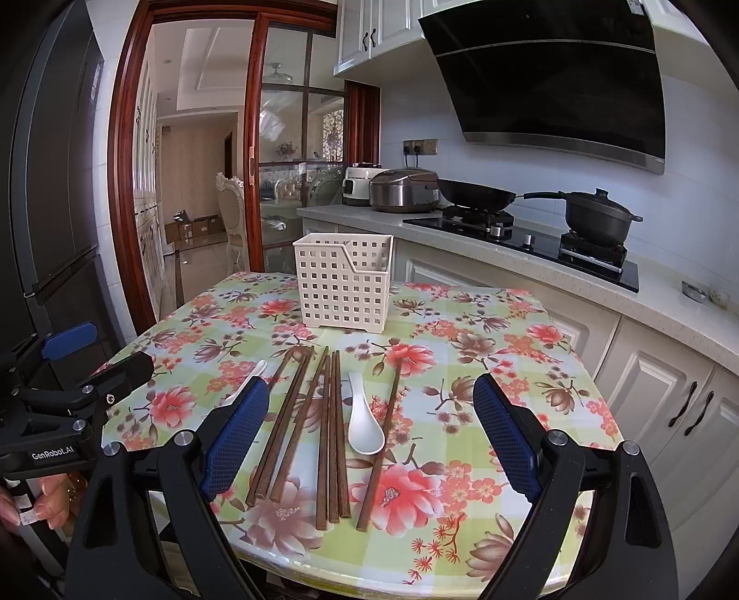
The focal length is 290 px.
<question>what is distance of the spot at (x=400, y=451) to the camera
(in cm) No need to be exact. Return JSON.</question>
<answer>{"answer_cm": 26}</answer>
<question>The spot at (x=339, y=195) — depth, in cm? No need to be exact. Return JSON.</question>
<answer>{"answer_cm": 184}</answer>
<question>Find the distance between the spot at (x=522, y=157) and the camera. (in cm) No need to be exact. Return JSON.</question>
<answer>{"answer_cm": 101}</answer>
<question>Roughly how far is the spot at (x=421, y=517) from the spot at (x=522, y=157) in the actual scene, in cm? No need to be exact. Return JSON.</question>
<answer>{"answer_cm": 132}</answer>
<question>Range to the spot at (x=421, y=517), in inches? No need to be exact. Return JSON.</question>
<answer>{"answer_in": 8}</answer>
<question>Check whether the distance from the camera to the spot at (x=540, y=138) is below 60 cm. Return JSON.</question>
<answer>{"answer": false}</answer>
